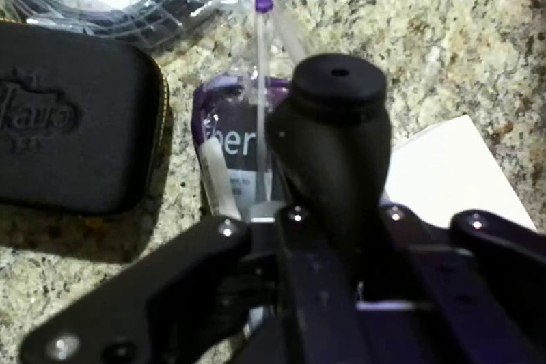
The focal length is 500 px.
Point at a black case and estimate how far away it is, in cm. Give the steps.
Location: (33, 102)
Endpoints: (15, 202), (45, 28)
Size in the image = sqrt((45 - 15)^2 + (202 - 28)^2) = 177 px
Actual size ≈ 9.2 cm
Distance from the camera = focal length * actual size / size in the image = 500 * 9.2 / 177 = 26.0 cm
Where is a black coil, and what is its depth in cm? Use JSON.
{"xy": [143, 24], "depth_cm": 30.0}
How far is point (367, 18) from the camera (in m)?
0.332
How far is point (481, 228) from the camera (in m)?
0.120
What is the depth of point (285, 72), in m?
0.326
